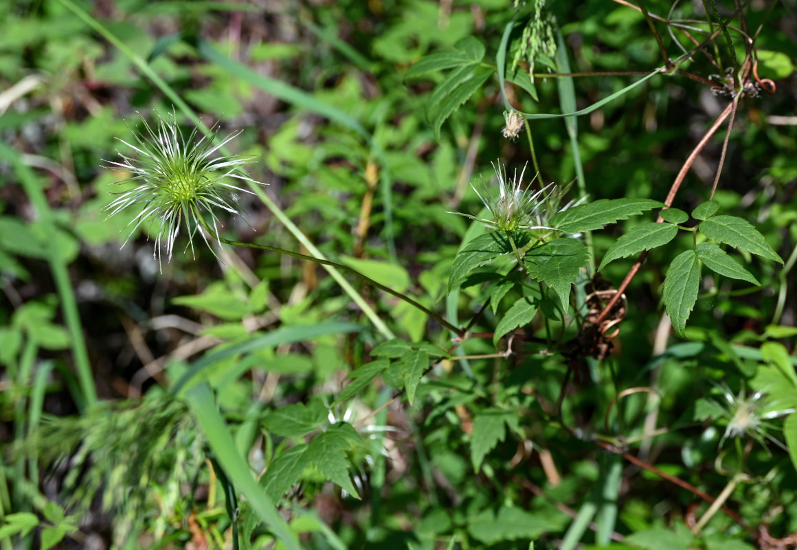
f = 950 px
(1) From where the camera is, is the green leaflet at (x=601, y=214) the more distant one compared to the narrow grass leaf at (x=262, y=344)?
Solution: No
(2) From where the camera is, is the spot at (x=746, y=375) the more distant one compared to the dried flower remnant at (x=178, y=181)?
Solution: Yes
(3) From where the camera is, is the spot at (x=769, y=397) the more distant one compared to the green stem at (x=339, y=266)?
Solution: Yes
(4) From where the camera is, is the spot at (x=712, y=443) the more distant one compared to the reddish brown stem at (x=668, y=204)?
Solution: Yes
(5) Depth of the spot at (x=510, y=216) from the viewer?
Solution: 318 mm
